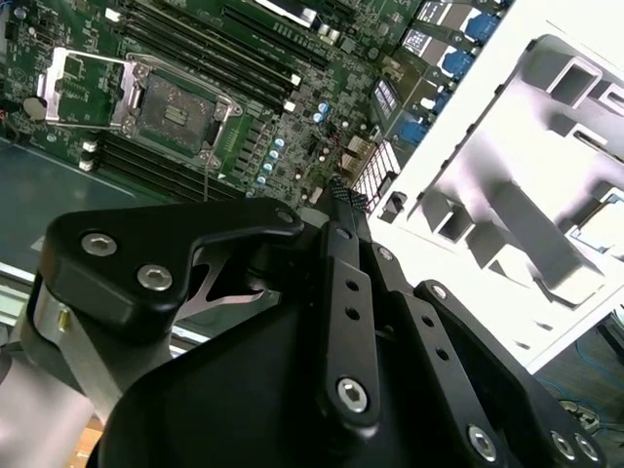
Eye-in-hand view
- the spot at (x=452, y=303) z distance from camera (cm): 11.1
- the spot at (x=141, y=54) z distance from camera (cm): 31.5
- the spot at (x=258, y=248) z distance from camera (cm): 10.6
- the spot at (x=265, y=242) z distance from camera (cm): 10.5
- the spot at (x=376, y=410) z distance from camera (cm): 6.3
